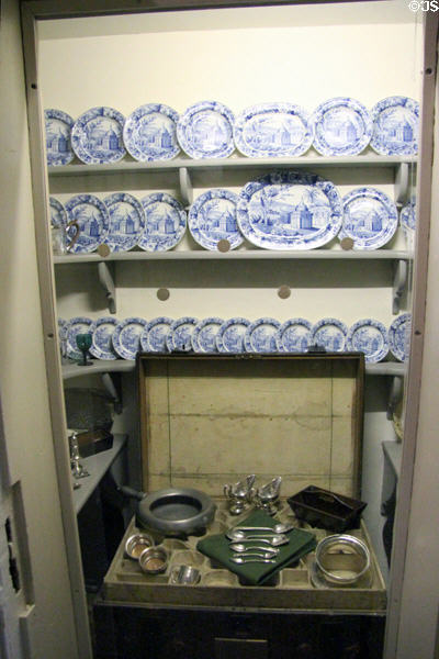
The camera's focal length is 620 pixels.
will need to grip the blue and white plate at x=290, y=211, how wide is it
Best guess: 41.6 centimeters.
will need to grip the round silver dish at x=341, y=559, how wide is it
Best guess: 19.6 centimeters.
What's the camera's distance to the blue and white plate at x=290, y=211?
It's about 248.6 centimeters away.
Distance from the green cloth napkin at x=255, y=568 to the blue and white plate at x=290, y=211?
Somewhere around 134.2 centimeters.
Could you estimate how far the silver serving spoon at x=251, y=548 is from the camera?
218.4 centimeters from the camera.
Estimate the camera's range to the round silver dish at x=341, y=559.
The camera is 221.0 centimeters from the round silver dish at x=341, y=559.
